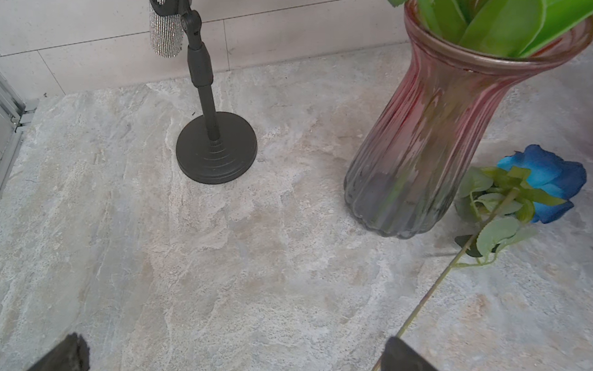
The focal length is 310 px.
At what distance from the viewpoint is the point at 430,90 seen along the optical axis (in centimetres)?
24.4

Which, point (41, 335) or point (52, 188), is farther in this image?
point (52, 188)

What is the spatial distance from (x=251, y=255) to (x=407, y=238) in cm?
16.7

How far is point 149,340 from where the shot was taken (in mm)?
292

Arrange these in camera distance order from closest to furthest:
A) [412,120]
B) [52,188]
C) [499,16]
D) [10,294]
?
[499,16] < [412,120] < [10,294] < [52,188]

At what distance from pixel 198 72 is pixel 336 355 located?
29.5cm

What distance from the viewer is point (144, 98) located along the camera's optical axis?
1.518ft

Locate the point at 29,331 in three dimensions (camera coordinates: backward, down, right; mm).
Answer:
(-280, 145, -280)

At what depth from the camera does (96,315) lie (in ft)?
0.970

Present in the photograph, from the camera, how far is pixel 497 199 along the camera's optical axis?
37.1 cm

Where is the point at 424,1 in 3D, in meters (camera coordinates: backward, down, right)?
(-0.205, -0.106, 0.076)

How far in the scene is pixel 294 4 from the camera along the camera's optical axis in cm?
47.9

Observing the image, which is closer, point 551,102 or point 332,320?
point 332,320

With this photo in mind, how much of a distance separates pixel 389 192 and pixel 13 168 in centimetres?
50.4

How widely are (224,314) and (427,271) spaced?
0.702 feet

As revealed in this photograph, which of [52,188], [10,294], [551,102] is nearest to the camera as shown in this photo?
[10,294]

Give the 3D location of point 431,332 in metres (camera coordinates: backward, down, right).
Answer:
(-0.325, 0.127, 0.120)

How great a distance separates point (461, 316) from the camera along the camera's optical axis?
0.335 meters

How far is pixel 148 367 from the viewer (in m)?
0.280

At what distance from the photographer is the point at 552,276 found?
36.5 centimetres

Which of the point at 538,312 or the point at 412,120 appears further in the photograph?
the point at 538,312

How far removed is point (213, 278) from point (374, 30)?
0.460 metres

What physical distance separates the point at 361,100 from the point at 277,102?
0.401 ft
